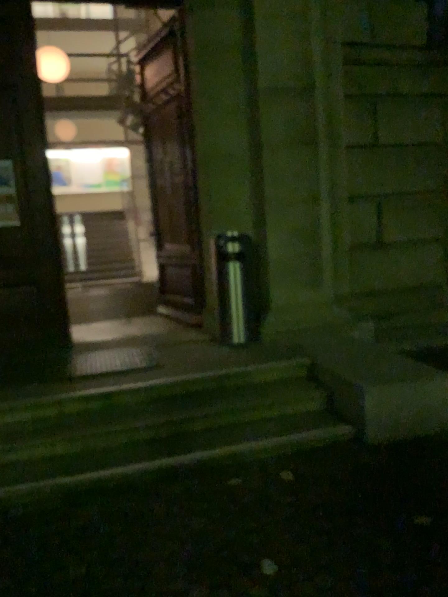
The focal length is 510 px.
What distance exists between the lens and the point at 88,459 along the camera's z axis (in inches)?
126

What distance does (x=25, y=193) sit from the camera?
190 inches

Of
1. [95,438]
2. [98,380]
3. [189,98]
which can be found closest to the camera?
[95,438]

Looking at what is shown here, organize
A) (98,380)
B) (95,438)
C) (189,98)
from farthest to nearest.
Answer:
(189,98) > (98,380) > (95,438)

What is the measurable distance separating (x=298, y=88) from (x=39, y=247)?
9.53 ft

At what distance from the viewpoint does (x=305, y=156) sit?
188 inches

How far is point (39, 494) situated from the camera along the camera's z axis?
9.68 feet

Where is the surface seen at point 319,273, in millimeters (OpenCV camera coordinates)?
(941, -186, 4930)

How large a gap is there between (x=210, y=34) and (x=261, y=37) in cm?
49

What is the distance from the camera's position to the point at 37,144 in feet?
16.0

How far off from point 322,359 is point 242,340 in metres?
0.86

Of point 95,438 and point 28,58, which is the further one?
point 28,58

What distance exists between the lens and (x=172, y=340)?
15.5 feet

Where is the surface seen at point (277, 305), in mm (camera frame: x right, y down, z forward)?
(521, 129, 4832)

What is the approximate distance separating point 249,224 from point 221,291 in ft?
2.67

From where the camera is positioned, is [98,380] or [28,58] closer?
[98,380]

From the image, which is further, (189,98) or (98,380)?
(189,98)

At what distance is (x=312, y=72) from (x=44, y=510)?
13.7 ft

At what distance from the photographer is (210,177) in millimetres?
4848

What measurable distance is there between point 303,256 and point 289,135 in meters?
1.14

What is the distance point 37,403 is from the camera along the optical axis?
3.57 metres

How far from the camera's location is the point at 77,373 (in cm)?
405

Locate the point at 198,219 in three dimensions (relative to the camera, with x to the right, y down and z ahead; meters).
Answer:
(-0.24, -0.71, 4.93)
